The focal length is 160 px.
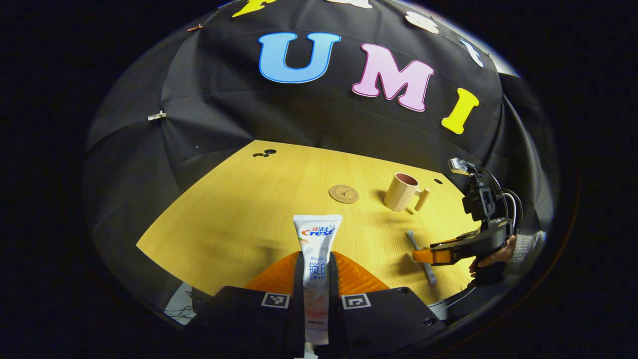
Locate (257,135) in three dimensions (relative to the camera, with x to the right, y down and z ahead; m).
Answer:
(-0.306, -0.273, 0.731)

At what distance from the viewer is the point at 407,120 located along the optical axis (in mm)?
604

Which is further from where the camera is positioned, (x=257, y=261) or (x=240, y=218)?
(x=240, y=218)

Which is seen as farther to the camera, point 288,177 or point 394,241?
point 288,177

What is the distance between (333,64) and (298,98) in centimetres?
22.8

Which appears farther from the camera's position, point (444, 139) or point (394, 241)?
point (444, 139)

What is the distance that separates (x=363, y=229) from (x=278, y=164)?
0.406 metres

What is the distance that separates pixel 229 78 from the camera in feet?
1.562

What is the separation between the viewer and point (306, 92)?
567mm

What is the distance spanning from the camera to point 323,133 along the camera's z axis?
718mm

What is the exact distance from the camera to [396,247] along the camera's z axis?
31.9 cm

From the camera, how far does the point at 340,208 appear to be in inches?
16.93

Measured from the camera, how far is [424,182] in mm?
643

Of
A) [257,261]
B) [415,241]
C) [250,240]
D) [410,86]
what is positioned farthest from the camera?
[410,86]

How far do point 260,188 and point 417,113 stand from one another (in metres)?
0.750

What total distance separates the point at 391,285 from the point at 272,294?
285 millimetres

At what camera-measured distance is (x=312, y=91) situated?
22.07 inches

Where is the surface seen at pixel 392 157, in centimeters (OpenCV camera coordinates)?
(38.2, -15.1, 75.5)

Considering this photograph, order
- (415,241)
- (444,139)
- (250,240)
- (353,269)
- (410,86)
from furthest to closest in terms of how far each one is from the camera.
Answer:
(444,139) > (410,86) > (415,241) > (250,240) > (353,269)

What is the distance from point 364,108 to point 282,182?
486 mm

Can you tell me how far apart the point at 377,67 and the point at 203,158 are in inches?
37.32

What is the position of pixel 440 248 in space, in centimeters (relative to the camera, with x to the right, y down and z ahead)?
(22.0, 13.2, 20.0)

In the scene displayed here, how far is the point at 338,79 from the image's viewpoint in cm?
51.2
